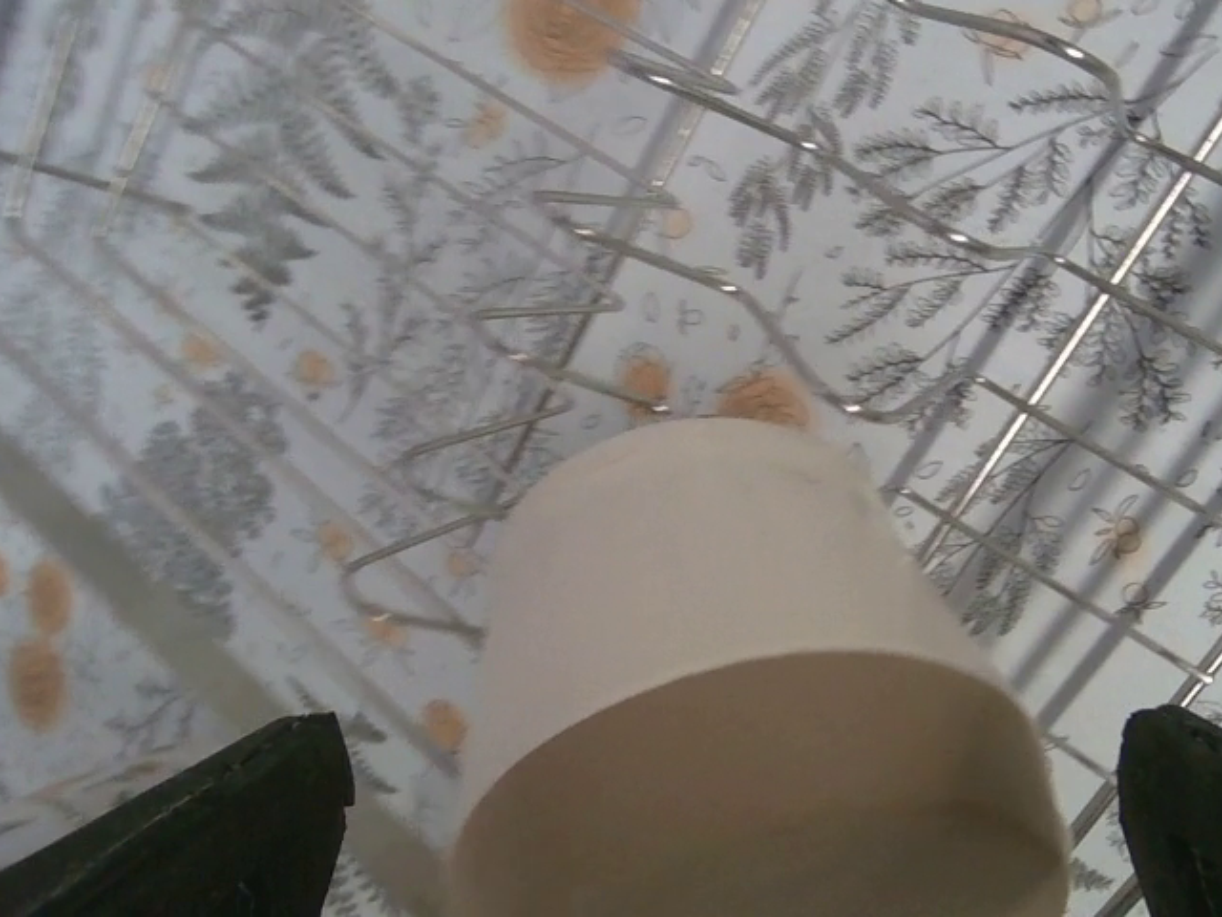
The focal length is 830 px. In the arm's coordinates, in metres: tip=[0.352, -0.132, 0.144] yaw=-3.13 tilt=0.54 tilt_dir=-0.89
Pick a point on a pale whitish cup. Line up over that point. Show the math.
Pale whitish cup: at (757, 753)
Going straight down, the gripper lands at: (741, 741)
Gap right in the image ~ 0.002 m
Gap up in the image ~ -0.002 m
Image right, in the arm's axes = (cos(yaw), sin(yaw)) = (cos(-3.13), sin(-3.13)) = (-1.000, -0.012)
Image up, in the arm's axes = (-sin(yaw), cos(yaw)) = (0.012, -1.000)
Move = gap right * image right + gap up * image up = 0.002 * (-1.000, -0.012) + (-0.002) * (0.012, -1.000) = (-0.002, 0.002) m
Target = tip + move = (0.352, -0.132) + (-0.002, 0.002) = (0.350, -0.130) m
Length of the move = sqrt((-0.002)**2 + 0.002**2) = 0.003 m
Lined up before moving (within 0.02 m)? 0.003 < 0.02, so yes
